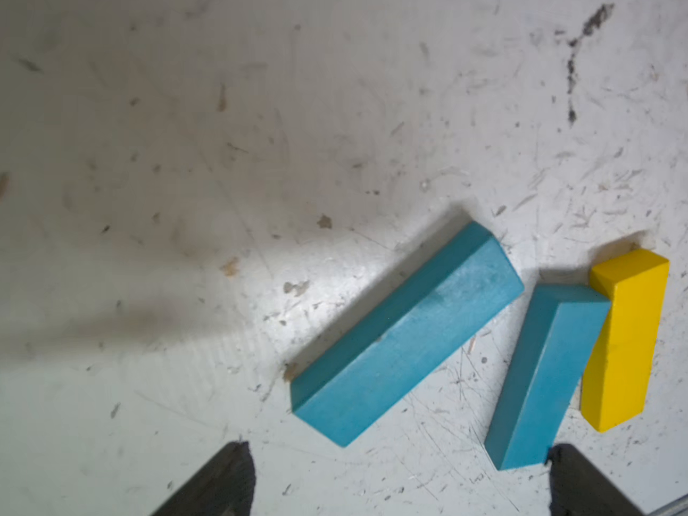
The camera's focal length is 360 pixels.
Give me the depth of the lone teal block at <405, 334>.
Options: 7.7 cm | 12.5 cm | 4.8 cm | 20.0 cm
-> 12.5 cm
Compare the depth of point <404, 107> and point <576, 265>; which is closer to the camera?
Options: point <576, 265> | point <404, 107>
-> point <404, 107>
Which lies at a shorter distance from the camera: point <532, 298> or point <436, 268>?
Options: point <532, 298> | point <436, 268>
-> point <436, 268>
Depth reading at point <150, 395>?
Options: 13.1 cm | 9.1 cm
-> 13.1 cm
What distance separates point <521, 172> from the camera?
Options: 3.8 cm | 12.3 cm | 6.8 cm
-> 12.3 cm
